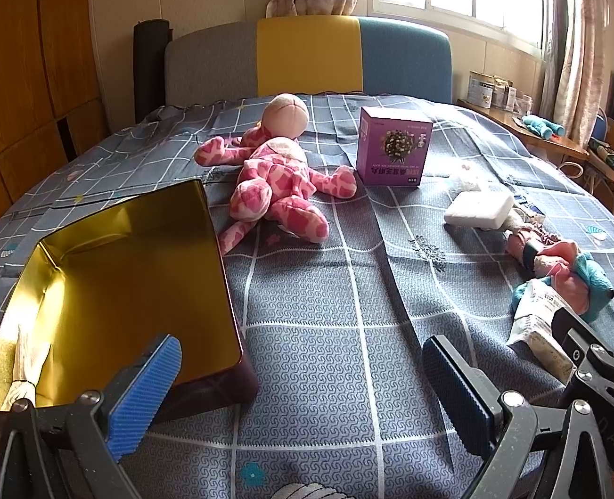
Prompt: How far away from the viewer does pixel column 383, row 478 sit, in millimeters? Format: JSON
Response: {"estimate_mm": 146}

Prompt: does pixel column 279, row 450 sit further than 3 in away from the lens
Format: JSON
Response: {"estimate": true}

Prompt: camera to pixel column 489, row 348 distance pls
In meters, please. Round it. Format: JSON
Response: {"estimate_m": 0.21}

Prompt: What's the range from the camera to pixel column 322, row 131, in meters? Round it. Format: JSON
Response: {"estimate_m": 0.68}

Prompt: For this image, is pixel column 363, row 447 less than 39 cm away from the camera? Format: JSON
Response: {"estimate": true}

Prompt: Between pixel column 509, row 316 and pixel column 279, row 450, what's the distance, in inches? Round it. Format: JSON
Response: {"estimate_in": 10}

